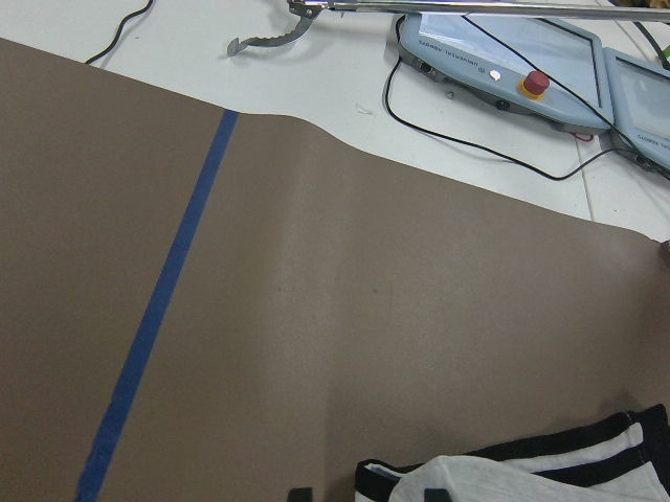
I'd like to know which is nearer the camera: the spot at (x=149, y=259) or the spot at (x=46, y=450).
the spot at (x=46, y=450)
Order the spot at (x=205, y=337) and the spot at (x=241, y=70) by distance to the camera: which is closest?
the spot at (x=205, y=337)
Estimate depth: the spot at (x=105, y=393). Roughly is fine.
9in
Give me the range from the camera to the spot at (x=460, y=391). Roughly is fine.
11in
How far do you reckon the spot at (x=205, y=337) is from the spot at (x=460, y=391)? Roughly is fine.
6in
